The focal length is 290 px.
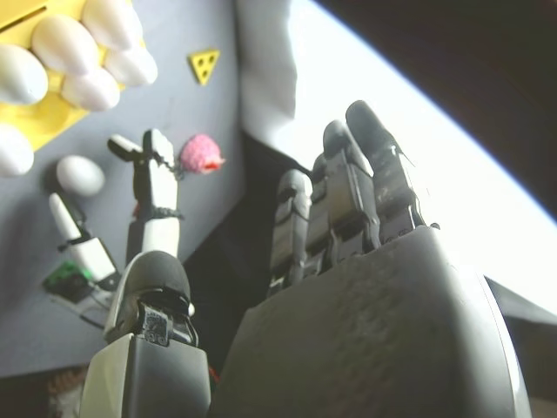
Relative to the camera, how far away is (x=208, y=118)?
20.01 inches

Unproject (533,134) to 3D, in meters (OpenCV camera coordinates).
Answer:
(0.288, -0.107, 0.345)

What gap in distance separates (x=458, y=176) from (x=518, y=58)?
0.609ft

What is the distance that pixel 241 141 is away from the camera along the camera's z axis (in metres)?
0.667

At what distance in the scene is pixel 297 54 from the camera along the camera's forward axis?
16.22 inches

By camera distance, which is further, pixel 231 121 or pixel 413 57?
pixel 231 121

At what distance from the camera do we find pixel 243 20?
0.410 metres

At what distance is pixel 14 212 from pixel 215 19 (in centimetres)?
33.9

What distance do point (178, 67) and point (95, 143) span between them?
14.6 centimetres

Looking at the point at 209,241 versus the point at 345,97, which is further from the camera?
the point at 209,241

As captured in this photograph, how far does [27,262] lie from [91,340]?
339 mm

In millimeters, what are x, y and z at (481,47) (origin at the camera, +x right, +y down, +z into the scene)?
(197, -187, 302)

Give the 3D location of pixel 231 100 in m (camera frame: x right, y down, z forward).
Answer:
(-0.124, -0.226, 0.533)

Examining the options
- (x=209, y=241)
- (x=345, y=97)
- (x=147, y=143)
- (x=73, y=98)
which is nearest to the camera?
(x=73, y=98)

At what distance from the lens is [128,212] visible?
1.540 ft

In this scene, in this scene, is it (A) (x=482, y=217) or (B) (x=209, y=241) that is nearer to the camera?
(A) (x=482, y=217)

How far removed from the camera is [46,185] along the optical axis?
0.321 meters

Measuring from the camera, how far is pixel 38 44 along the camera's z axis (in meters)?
0.203

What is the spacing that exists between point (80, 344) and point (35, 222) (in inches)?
14.74

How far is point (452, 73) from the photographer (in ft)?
1.102

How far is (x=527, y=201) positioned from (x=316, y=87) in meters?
0.363

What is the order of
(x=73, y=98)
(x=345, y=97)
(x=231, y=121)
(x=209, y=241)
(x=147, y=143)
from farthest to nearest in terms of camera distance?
1. (x=209, y=241)
2. (x=231, y=121)
3. (x=345, y=97)
4. (x=147, y=143)
5. (x=73, y=98)

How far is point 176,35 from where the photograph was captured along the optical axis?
347 millimetres
